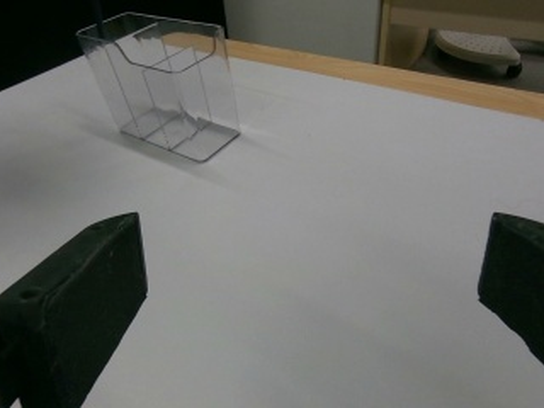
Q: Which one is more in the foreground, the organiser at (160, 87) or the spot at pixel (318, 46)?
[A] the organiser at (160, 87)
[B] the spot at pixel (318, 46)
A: [A] the organiser at (160, 87)
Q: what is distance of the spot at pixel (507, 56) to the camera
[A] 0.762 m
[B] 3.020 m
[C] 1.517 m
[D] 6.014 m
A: [C] 1.517 m
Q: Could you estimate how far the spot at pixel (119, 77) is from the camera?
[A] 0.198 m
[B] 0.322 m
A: [B] 0.322 m
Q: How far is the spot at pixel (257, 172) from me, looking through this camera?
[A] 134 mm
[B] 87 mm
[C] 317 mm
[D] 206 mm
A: [C] 317 mm
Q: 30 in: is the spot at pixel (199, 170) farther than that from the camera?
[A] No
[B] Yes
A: [A] No
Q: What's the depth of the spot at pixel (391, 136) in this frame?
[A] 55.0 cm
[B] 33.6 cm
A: [B] 33.6 cm
